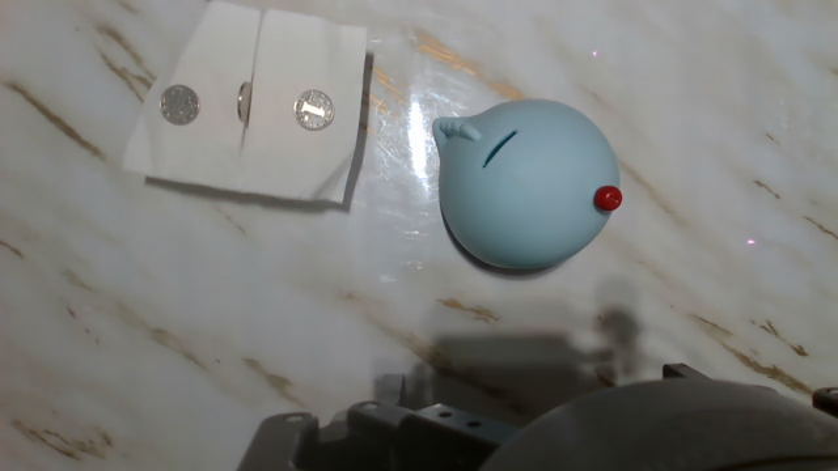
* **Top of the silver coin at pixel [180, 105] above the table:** 0.050 m.
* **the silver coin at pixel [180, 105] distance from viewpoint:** 0.375 m.
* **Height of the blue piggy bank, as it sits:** 0.109 m.
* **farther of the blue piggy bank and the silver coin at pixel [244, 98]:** The silver coin.
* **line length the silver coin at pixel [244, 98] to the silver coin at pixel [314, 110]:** 0.043 m.
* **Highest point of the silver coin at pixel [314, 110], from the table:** 0.049 m.
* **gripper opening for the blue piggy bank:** 0.105 m.
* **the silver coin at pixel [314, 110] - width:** 0.023 m.
